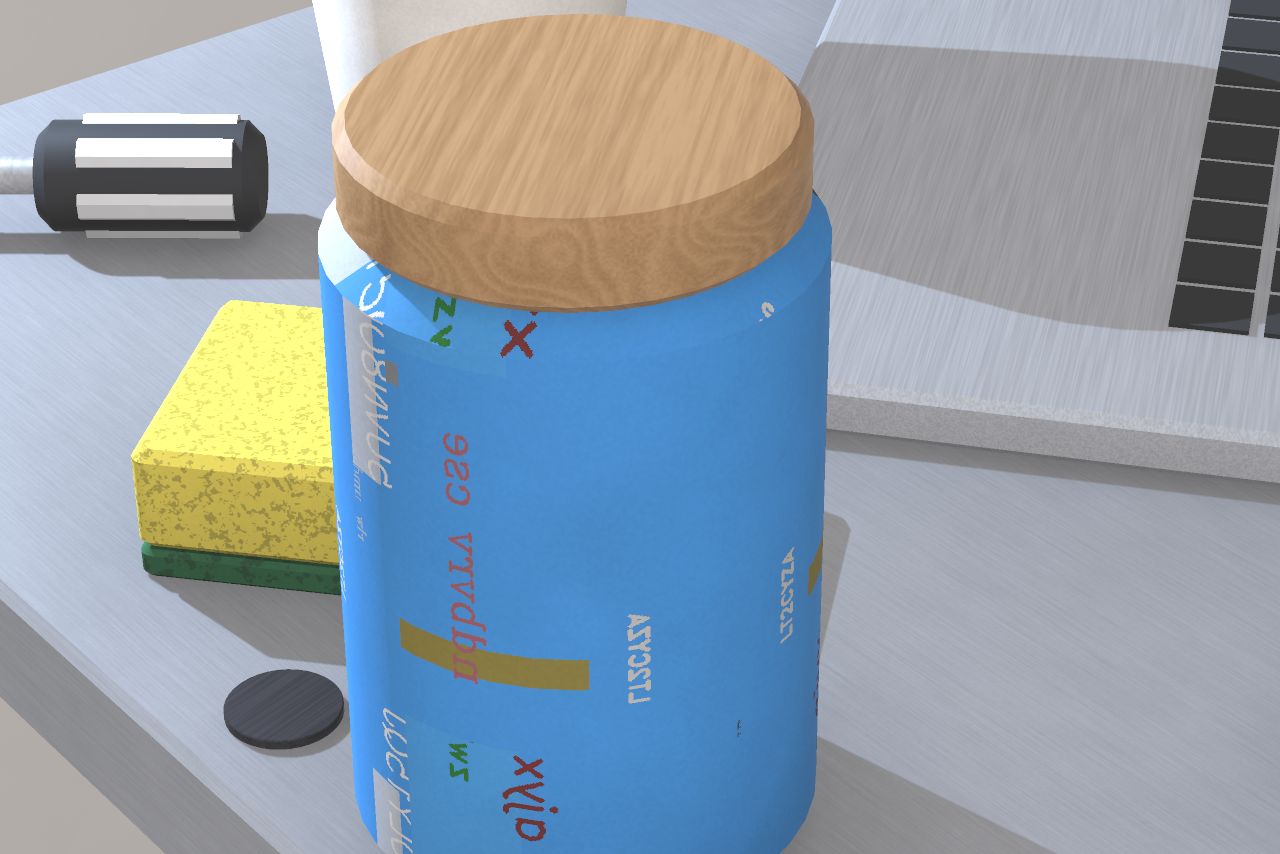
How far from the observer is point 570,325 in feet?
1.46

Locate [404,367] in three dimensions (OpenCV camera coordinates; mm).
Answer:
(-34, -8, 453)

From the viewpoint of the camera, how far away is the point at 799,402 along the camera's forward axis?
46.8 cm

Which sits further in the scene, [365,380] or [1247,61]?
[1247,61]

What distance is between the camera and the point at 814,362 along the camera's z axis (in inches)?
18.52

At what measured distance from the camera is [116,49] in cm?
104.3

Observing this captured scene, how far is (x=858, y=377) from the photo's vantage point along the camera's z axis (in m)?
0.62

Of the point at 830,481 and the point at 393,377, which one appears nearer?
the point at 393,377

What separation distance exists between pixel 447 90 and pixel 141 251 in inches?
9.38

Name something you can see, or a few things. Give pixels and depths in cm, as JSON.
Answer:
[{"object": "coin", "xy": [283, 709], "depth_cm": 55.1}]

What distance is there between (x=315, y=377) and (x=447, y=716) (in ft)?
0.42

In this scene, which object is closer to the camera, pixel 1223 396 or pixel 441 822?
pixel 441 822

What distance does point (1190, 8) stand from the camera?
2.525 feet

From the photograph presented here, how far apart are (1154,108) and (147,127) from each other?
8.93 inches

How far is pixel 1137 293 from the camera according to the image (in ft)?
2.14

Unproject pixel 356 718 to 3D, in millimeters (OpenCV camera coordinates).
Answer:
(-45, 47, 507)

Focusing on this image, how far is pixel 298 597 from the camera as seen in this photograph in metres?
0.58

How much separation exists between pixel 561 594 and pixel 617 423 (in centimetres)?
3.0
